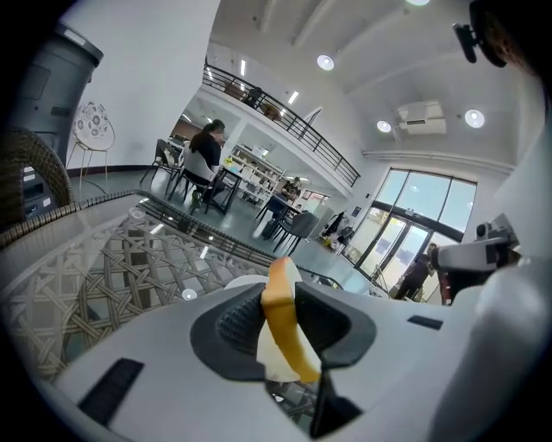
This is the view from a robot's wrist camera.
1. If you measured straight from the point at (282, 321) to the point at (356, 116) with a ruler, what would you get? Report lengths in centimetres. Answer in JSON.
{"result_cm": 692}
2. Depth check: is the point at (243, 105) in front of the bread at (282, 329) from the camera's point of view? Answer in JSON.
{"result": false}
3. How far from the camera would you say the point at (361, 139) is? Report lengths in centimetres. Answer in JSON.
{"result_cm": 471}
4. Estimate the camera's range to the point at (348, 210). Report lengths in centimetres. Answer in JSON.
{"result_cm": 521}
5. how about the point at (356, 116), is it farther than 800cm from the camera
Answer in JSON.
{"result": false}
